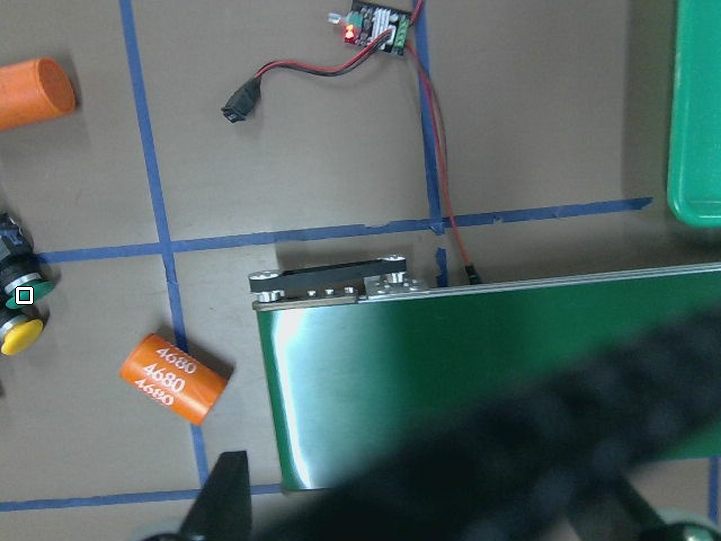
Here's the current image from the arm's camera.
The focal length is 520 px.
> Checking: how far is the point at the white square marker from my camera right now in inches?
around 17.5 inches
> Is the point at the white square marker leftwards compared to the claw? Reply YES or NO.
YES
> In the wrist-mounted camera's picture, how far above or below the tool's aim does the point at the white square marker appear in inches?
0.3 inches up
